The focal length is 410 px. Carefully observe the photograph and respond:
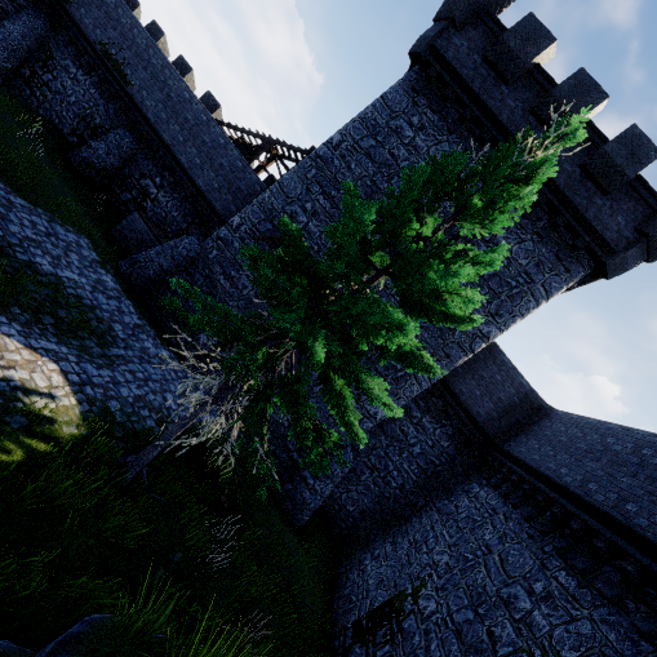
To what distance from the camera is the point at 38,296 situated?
32.8 ft

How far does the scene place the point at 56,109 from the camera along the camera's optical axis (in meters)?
21.7

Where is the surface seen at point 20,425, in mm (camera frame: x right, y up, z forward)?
(-5346, -1676, 6619)

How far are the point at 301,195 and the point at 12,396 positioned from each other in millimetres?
12253

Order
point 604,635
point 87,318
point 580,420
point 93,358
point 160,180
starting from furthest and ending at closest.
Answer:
point 160,180
point 580,420
point 87,318
point 93,358
point 604,635

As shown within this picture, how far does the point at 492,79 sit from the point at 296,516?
1702cm

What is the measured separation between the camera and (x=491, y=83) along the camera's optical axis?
1557 cm

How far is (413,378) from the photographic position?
1537 cm

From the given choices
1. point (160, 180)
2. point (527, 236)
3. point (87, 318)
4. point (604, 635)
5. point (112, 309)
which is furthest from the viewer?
point (160, 180)

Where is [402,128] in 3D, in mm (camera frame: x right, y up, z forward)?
(2638, 7382, 16224)

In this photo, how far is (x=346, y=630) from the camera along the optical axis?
12102mm

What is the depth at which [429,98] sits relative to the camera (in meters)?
16.2

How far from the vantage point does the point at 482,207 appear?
7.54 m

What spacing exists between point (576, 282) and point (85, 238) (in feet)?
58.4

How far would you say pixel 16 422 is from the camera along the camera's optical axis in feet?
21.6

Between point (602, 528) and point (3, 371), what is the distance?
40.7ft

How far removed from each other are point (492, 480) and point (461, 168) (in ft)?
40.6

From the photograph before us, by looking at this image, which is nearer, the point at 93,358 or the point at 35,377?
the point at 35,377

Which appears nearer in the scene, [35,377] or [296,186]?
[35,377]

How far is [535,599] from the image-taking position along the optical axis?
8873mm

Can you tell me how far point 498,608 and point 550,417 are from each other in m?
8.65

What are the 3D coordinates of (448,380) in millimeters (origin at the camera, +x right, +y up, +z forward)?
(4926, -2220, 17629)

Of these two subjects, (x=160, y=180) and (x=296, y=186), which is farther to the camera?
(x=160, y=180)
